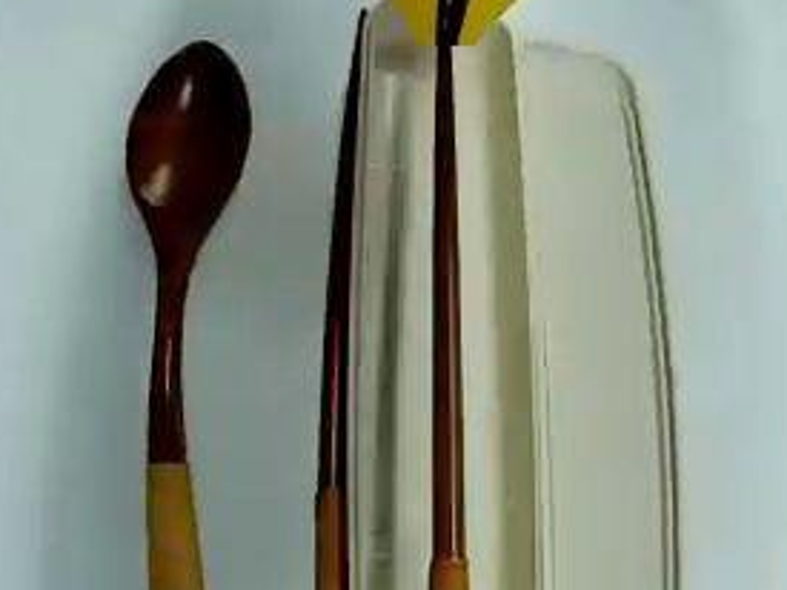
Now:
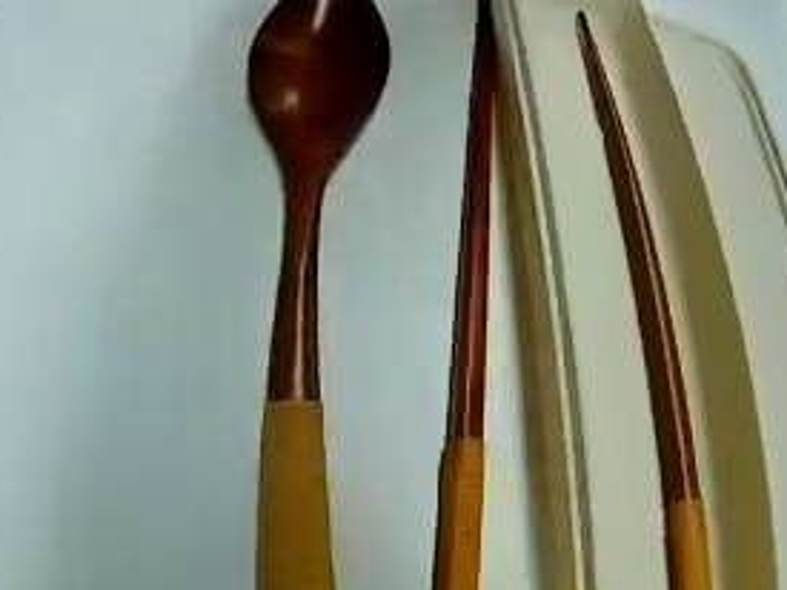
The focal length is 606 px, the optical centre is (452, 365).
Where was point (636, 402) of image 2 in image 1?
hidden
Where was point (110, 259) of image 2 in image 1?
[29, 334]
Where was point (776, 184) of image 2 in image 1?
[642, 215]
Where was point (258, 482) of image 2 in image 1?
[148, 516]
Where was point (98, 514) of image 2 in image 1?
[41, 537]
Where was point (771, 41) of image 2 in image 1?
[678, 44]
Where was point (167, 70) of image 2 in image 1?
[64, 145]
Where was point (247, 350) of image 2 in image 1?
[136, 410]
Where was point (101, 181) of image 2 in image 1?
[17, 263]
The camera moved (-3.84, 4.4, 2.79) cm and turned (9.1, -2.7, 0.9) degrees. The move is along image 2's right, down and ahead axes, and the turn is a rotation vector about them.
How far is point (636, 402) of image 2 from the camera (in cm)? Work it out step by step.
Match in image 1: hidden, so can't triangulate
Depth: about 15.1 cm
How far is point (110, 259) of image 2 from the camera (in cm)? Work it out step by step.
Match in image 1: (29, 334)
Lens distortion: too large to triangulate
Depth: about 13.2 cm
